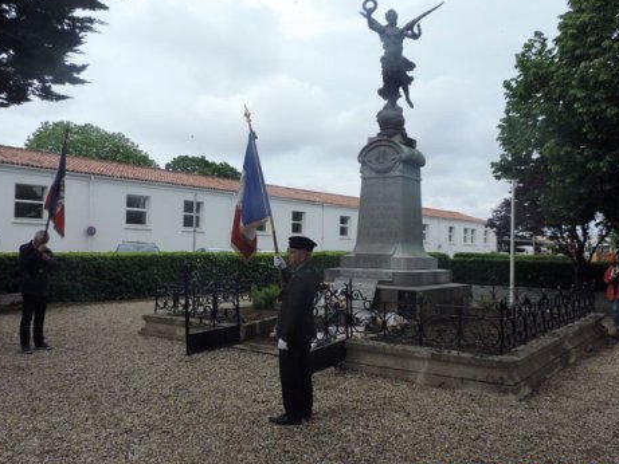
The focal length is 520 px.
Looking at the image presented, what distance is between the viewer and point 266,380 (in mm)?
6485

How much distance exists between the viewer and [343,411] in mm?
5336

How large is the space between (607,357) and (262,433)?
6.59 meters

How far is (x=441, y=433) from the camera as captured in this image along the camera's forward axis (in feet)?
15.5

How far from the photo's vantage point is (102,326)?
10566mm

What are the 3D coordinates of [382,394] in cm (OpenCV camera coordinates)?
(82, 185, 589)

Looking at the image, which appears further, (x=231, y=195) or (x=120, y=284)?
(x=231, y=195)

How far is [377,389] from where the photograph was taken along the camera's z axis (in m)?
6.10

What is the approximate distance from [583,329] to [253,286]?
20.2ft

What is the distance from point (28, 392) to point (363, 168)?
7.26m

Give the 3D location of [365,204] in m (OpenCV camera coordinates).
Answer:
(1.15, -0.56, 10.68)

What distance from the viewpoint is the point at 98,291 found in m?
15.0

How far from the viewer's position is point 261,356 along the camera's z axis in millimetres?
7805

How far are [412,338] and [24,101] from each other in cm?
735

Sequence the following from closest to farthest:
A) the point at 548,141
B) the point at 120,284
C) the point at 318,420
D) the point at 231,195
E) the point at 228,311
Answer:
the point at 318,420
the point at 228,311
the point at 548,141
the point at 120,284
the point at 231,195

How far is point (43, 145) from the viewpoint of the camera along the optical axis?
45925 millimetres

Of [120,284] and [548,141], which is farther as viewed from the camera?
[120,284]

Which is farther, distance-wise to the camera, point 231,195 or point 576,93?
point 231,195

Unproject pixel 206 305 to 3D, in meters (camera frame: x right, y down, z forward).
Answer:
(-1.83, 1.29, 9.11)

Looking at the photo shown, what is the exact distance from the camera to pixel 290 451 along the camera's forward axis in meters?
4.29

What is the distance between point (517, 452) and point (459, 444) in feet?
1.51

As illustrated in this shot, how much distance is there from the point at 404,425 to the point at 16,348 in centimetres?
663

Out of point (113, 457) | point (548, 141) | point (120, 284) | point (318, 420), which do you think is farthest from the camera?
point (120, 284)
